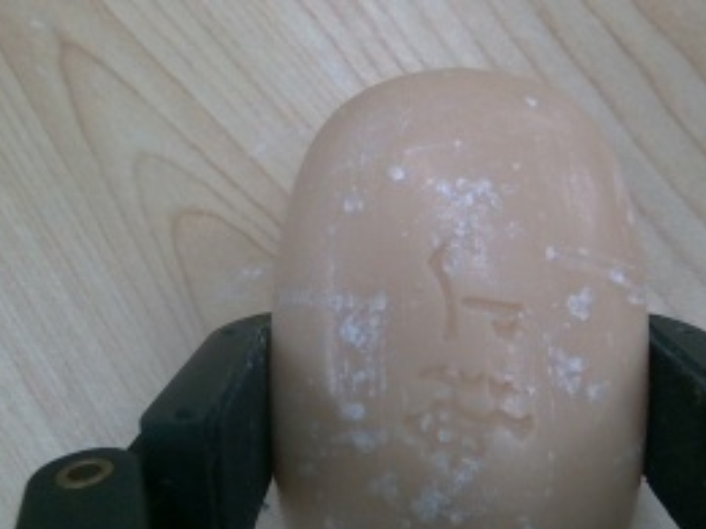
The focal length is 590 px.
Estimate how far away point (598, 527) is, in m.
0.07
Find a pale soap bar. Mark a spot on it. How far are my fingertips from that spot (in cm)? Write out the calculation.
Where the fingertips would meet: pixel (453, 359), depth: about 11.2 cm
Pale soap bar: pixel (460, 313), depth: about 7.0 cm
Ahead = object depth - fingertip depth = 7.0 - 11.2 = -4.2 cm
Right of the fingertips: about -0.2 cm
Down from the fingertips: about -0.8 cm
Distance = sqrt(ahead^2 + right^2 + down^2) = sqrt((-4.2)^2 + (-0.2)^2 + (-0.8)^2) = 4.3 cm
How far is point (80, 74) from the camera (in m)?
0.12
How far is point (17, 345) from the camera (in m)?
0.12
